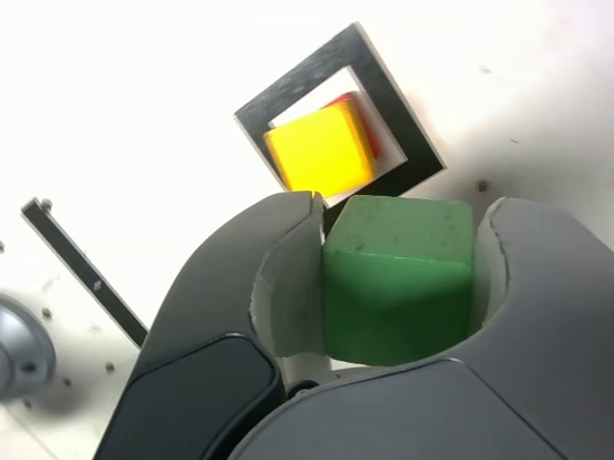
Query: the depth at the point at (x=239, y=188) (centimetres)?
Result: 31
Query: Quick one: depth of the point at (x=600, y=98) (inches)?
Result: 10
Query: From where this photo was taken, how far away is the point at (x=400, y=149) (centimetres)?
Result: 28
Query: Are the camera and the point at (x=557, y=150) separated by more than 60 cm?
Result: no
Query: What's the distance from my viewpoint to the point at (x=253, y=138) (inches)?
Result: 12
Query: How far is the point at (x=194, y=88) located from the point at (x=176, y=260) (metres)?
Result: 0.13
